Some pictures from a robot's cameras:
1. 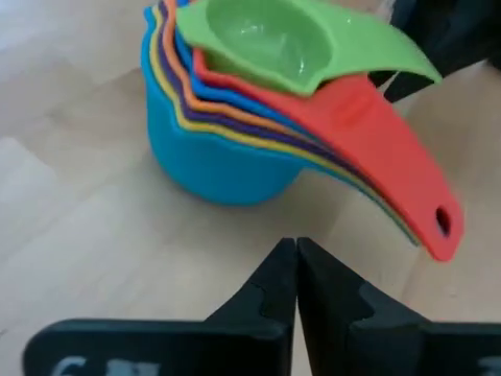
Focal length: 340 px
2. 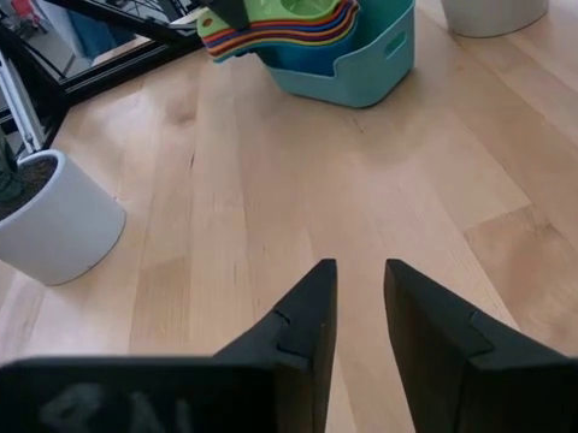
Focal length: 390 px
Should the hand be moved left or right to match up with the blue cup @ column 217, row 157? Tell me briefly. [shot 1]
Left for the blue cup @ column 217, row 157.

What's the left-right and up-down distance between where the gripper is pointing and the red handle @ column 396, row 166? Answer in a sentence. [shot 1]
1.5 in to the right and 0.9 in up should do it.

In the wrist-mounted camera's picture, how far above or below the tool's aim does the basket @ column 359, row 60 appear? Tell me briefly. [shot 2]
Around 2.5 in up, I think.

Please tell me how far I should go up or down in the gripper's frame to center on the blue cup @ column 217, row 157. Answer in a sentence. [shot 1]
It's 0.9 in up.

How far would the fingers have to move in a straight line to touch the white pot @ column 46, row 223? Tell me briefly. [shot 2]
Close to 11.6 in.

